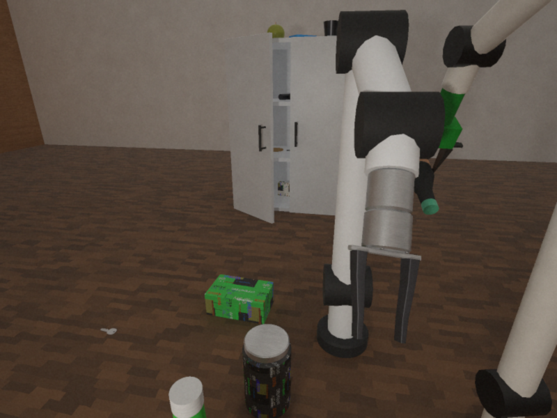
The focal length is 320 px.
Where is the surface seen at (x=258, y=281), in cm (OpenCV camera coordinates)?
(-5.4, 19.7, 87.9)

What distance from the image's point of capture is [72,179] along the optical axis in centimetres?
205.4

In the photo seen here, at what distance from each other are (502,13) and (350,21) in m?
0.20

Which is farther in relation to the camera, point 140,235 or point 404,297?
point 140,235

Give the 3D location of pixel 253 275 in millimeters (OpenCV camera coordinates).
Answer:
(-80, 210, 1023)

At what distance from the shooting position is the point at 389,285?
96.8cm

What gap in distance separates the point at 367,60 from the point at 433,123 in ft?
0.46

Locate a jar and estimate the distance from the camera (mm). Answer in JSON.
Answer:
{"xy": [267, 370], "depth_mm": 536}

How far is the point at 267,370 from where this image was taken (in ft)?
1.76

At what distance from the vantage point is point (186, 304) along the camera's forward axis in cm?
89.3

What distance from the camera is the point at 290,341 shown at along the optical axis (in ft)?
2.50

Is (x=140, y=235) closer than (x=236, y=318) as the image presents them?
No

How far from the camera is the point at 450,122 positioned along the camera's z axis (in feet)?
2.05

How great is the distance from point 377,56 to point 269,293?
23.82 inches

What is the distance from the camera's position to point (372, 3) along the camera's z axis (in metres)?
2.29

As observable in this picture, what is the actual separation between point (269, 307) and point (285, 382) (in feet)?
0.96

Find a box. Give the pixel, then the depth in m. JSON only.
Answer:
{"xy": [240, 299], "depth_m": 0.808}

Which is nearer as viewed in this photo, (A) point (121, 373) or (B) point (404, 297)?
(B) point (404, 297)

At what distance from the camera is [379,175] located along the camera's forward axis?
1.348 ft
